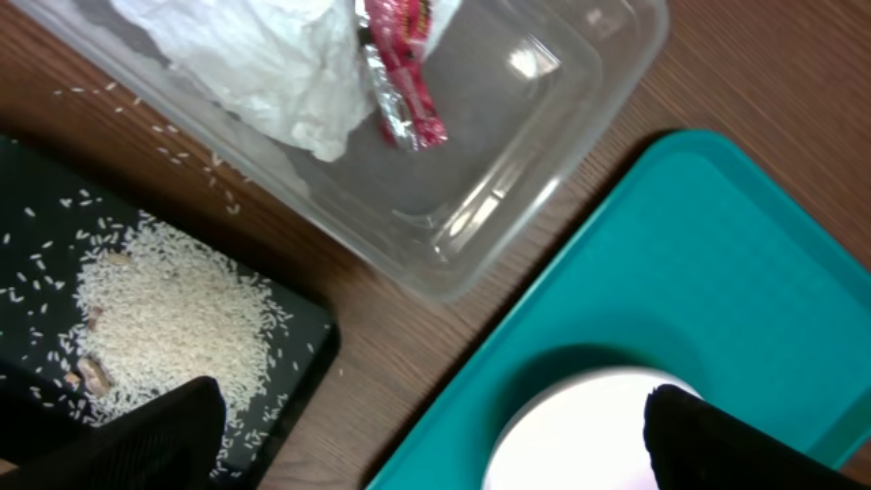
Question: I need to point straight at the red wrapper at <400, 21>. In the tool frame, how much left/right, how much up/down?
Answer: 2.1 centimeters left; 7.7 centimeters up

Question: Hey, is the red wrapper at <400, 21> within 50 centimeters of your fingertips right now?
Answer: yes

